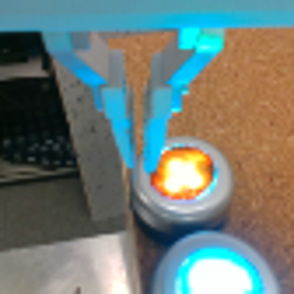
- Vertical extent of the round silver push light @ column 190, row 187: 0.042 meters
